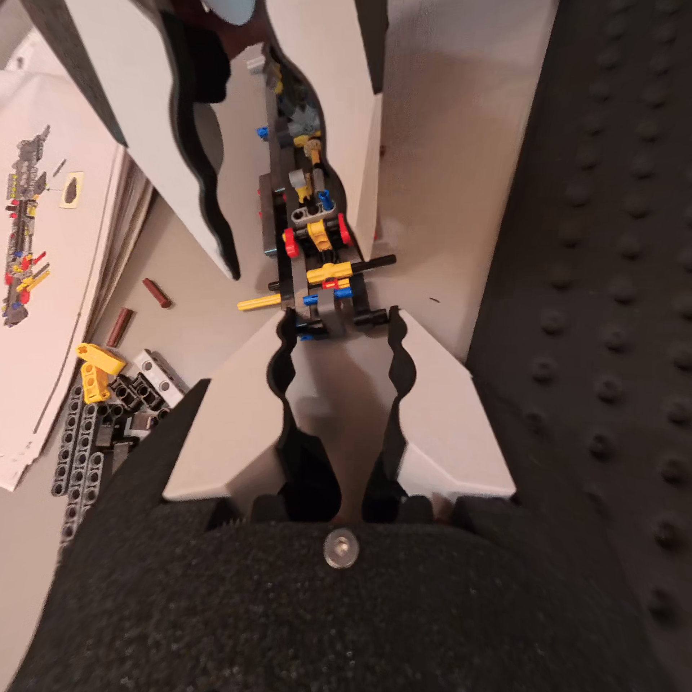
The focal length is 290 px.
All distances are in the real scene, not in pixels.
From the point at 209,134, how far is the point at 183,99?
3.8cm

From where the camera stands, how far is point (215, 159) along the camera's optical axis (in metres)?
0.144

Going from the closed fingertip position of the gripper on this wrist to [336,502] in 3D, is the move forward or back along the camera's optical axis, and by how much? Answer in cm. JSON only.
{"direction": "back", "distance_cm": 1.9}

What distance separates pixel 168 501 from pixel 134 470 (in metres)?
0.013

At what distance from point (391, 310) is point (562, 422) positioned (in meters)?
0.081

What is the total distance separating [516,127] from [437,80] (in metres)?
0.062

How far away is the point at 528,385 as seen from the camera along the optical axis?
11.9 centimetres

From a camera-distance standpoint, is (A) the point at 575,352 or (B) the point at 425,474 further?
(A) the point at 575,352

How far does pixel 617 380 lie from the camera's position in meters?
0.114

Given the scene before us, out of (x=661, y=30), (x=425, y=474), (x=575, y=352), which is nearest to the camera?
(x=425, y=474)

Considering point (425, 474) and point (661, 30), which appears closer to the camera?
point (425, 474)

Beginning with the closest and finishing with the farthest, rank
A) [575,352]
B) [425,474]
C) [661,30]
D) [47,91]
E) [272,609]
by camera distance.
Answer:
[272,609] < [425,474] < [575,352] < [661,30] < [47,91]

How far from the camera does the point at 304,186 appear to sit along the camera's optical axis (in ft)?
0.519

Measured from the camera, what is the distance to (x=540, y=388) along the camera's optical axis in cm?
11.8

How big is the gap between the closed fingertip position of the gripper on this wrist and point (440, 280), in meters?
0.054

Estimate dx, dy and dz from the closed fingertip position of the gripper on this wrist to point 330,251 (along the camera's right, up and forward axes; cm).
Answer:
(-0.8, 3.6, 0.3)

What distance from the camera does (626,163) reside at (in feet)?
0.451

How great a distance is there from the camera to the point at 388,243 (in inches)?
6.49

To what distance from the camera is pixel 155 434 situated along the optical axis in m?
0.074

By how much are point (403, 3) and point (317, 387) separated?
0.285 meters

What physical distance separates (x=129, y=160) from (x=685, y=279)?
11.29 inches

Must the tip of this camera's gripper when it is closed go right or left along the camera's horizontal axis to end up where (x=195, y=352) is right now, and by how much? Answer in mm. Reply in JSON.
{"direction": "left", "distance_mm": 84}

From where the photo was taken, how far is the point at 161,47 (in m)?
0.089

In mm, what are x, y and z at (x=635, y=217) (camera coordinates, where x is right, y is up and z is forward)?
(130, 57, 130)

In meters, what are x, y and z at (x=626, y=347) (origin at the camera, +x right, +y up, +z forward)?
(0.113, -0.001, 0.117)

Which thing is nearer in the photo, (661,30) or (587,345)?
(587,345)

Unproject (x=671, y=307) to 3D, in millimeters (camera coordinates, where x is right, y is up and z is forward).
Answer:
(133, 16, 118)
